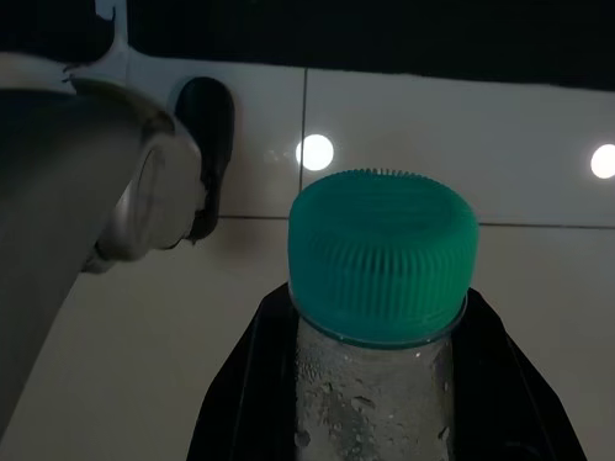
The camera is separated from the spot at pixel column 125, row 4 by 529 mm.
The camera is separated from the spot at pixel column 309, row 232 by 72 mm.
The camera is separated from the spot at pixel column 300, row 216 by 74 mm.
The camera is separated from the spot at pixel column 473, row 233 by 73 mm.
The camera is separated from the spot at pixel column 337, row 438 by 80 mm.
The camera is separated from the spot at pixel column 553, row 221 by 646 mm.
